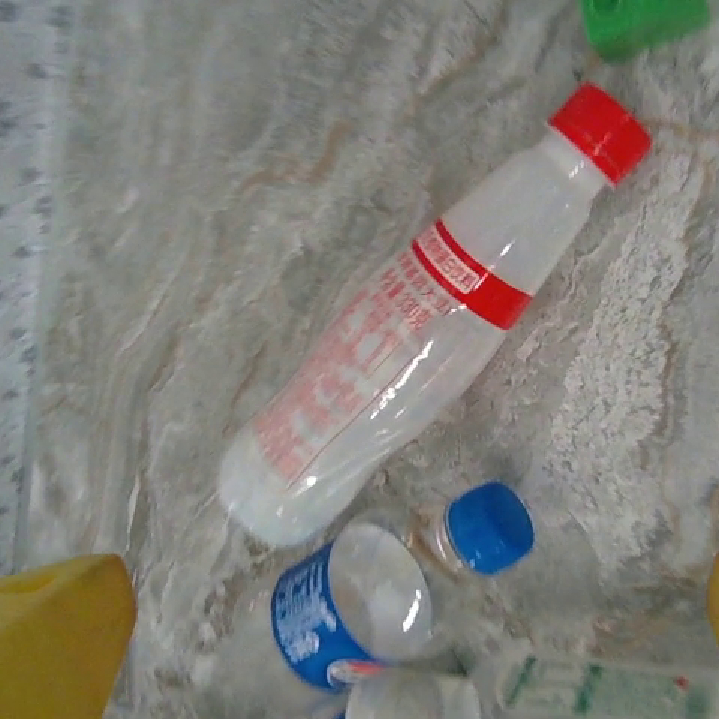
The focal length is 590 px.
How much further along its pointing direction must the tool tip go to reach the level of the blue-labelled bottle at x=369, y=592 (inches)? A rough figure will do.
4 in
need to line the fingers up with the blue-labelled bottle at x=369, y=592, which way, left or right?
Left
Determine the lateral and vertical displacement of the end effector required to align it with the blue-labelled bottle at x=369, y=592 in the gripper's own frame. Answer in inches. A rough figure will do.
1 in to the left and 4 in down
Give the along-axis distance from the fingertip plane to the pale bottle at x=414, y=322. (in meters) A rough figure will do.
0.11 m
